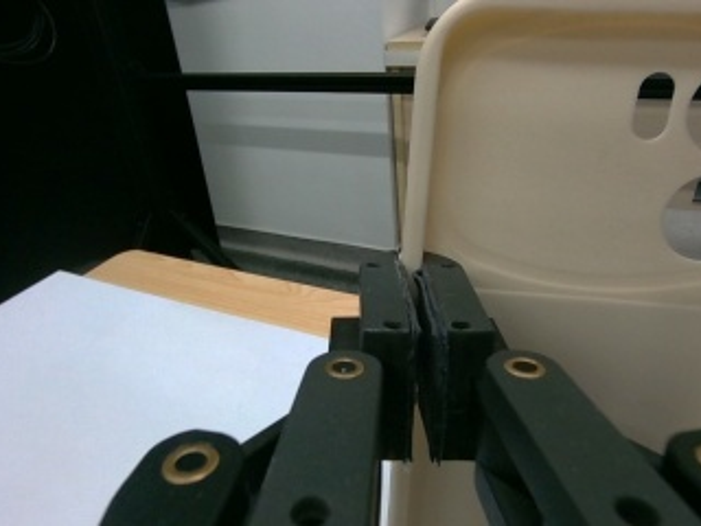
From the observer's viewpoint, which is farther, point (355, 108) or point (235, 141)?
point (235, 141)

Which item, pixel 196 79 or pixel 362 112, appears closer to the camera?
pixel 196 79

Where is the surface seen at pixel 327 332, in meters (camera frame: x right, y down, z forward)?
(-0.022, 0.069, 0.478)

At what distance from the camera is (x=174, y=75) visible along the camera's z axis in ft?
4.30

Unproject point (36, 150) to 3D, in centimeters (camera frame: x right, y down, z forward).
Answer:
(-85.1, -30.6, 130.7)

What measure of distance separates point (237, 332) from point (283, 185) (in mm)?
1304

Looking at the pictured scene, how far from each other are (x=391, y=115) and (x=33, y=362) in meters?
1.16

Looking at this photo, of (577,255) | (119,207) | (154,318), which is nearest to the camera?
(577,255)

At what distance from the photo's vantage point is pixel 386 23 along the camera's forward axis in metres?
1.27

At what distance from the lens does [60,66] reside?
130.1 centimetres

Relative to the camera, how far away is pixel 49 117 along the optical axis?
1.31 metres

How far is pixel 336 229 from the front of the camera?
5.614ft

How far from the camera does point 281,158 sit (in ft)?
5.43

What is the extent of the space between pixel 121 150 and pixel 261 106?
17.91 inches

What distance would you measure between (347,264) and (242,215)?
0.48m

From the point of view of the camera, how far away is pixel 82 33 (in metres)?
1.31

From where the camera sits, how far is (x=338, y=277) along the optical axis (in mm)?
1691

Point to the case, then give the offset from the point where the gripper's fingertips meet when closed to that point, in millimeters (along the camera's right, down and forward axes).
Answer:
(607, 264), offset (55, -8, 10)
